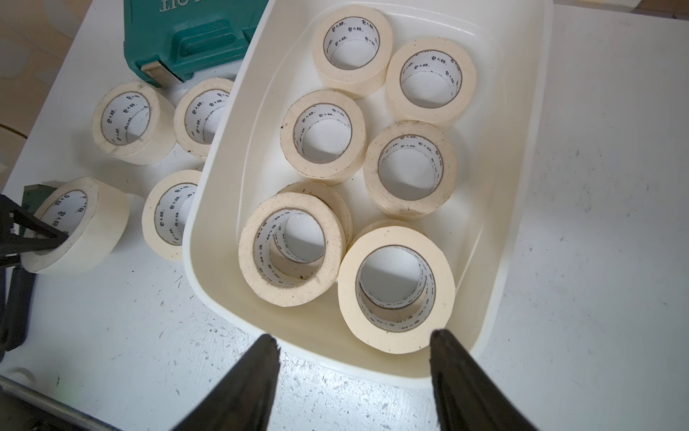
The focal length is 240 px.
1. Drag the roll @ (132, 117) horizontally toward the nearest side edge of the frame. Which of its sides is at the back, right or left?
Right
2. If you push the roll toward the centre of the photo, on which side of it are you, right or left?
Left
